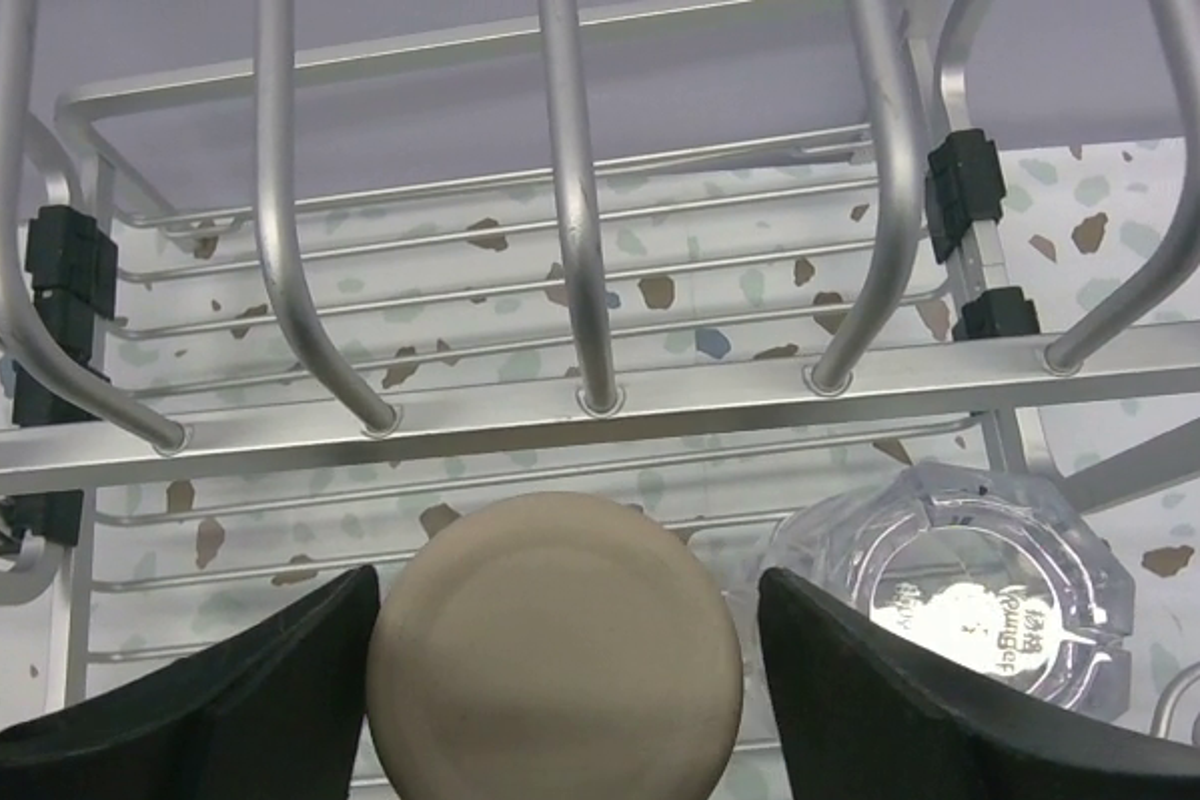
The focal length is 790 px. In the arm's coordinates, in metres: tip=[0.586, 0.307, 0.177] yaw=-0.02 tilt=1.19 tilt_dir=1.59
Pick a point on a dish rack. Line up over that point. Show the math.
Dish rack: pixel (868, 389)
Spot straight below the gripper: (567, 588)
Error right in the picture ≈ 0.044 m
Error up in the picture ≈ 0.014 m
Picture right, in the arm's axes = (cos(yaw), sin(yaw)) = (cos(-0.02), sin(-0.02)) = (1.000, -0.020)
Picture up, in the arm's axes = (-sin(yaw), cos(yaw)) = (0.020, 1.000)
Move = error right * picture right + error up * picture up = 0.044 * (1.000, -0.020) + 0.014 * (0.020, 1.000) = (0.044, 0.013) m
New position = tip + move = (0.586, 0.307) + (0.044, 0.013) = (0.630, 0.320) m
Distance to move = sqrt(0.044^2 + 0.013^2) = 0.046 m
Lined up already (within 0.02 m)? 0.046 >= 0.02, so no
